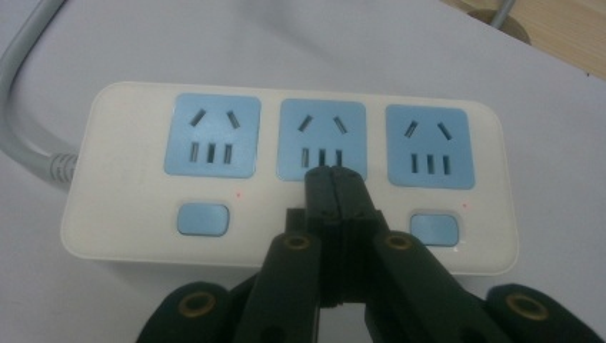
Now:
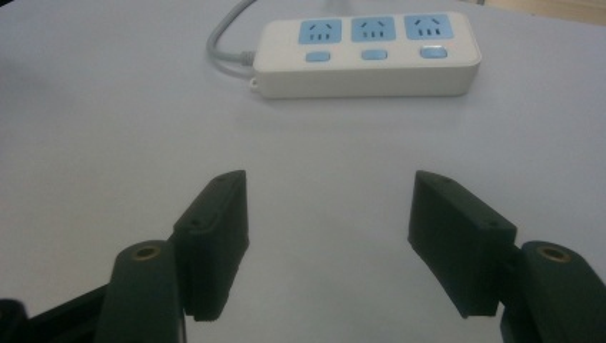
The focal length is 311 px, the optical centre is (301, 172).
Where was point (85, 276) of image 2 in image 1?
out of view
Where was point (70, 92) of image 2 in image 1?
out of view
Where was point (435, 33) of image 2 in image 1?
[441, 169]
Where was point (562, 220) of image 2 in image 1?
out of view
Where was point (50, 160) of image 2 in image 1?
out of view
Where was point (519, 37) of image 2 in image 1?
[562, 128]
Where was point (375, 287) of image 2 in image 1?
out of view
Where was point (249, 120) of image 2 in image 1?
[79, 314]
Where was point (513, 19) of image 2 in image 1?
[557, 80]
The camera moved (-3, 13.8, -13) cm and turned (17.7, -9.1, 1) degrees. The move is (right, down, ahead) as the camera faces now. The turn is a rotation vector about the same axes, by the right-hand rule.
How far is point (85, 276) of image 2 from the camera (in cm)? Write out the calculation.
In image 1: out of view, so can't triangulate
Depth by eye: about 18.6 cm
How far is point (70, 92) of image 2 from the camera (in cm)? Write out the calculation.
In image 1: out of view, so can't triangulate
Depth by eye: about 29.0 cm
